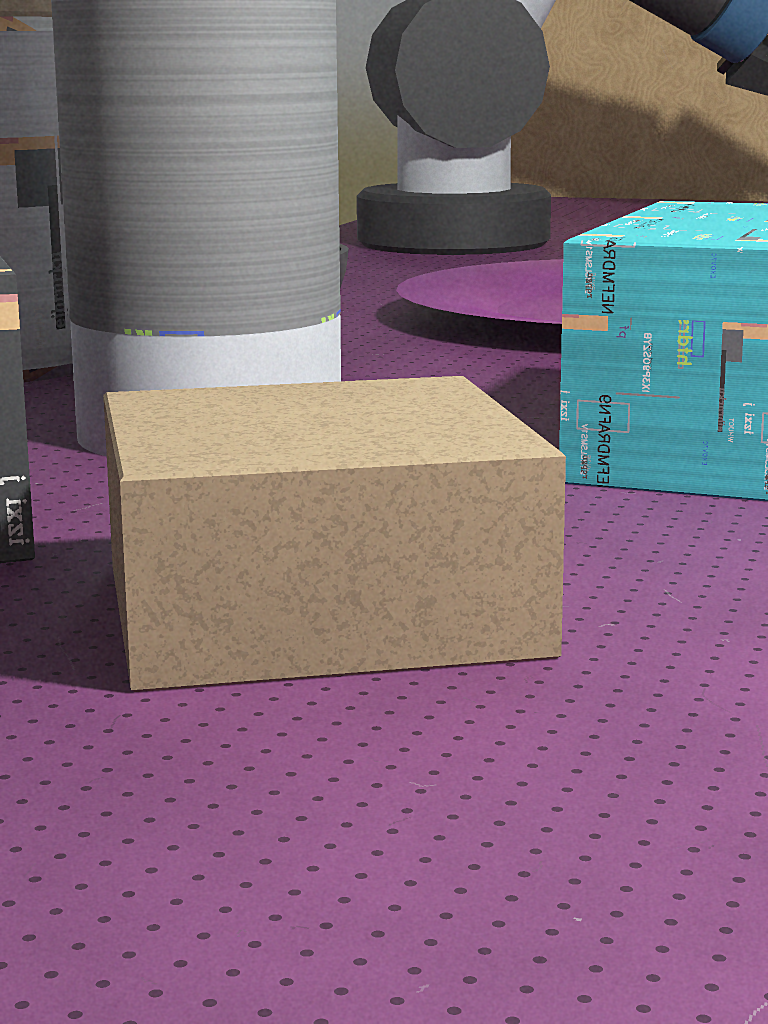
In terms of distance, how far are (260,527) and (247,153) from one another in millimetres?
198

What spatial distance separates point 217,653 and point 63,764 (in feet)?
0.149

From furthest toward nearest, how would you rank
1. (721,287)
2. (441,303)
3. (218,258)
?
(441,303)
(218,258)
(721,287)

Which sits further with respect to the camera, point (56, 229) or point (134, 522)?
point (56, 229)

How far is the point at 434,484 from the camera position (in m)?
0.338

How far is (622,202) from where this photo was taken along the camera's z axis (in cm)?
134.4

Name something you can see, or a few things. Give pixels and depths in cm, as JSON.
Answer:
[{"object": "box", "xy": [330, 531], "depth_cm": 33.6}]

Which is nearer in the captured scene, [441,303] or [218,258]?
[218,258]

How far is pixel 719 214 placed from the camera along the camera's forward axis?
54.0 cm

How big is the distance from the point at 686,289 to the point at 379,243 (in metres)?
0.590

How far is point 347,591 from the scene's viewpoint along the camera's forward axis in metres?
0.340

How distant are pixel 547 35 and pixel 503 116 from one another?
386mm

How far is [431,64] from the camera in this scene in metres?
0.996

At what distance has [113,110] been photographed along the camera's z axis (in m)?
0.496

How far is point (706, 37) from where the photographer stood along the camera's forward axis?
3.480 feet

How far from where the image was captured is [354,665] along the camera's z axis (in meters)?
0.345

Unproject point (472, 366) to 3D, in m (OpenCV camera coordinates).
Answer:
(0.035, -0.058, 0.672)

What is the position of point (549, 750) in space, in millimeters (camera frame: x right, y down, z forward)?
(30, 44, 308)
